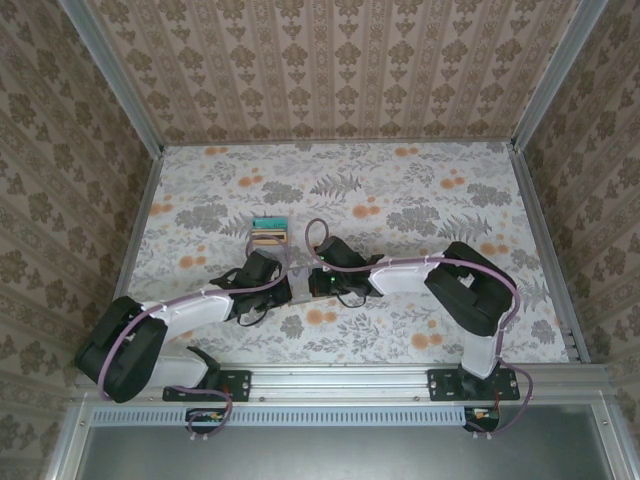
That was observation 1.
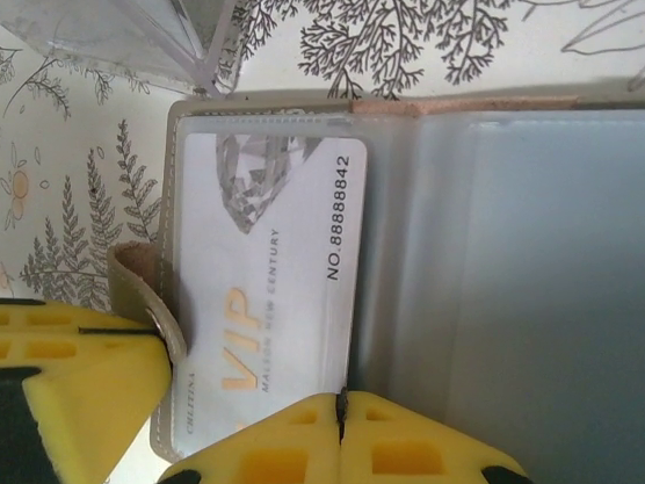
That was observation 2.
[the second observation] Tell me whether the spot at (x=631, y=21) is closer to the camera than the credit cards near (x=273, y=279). yep
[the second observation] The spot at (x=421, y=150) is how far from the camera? 8.8 cm
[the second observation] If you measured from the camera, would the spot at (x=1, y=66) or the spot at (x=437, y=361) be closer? the spot at (x=437, y=361)
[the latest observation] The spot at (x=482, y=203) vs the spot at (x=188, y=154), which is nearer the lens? the spot at (x=482, y=203)
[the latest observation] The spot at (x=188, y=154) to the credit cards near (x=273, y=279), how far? 4.0 cm
